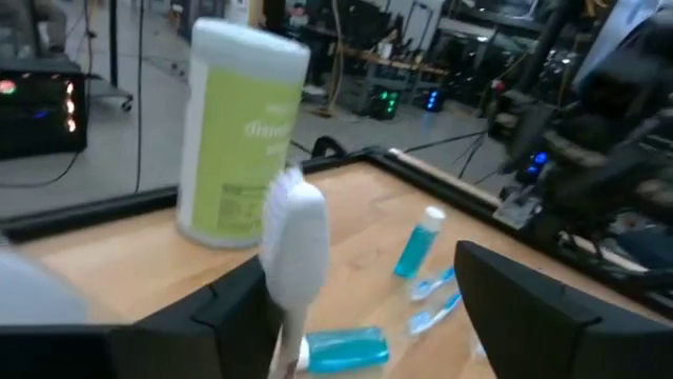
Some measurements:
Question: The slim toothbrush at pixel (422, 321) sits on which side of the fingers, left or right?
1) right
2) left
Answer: 1) right

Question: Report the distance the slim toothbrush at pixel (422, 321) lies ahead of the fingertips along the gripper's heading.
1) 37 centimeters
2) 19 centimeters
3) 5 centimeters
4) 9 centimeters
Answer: 2) 19 centimeters

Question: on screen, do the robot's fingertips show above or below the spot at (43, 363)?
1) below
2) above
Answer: 2) above

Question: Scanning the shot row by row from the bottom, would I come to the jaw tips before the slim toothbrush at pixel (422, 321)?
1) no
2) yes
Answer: 1) no

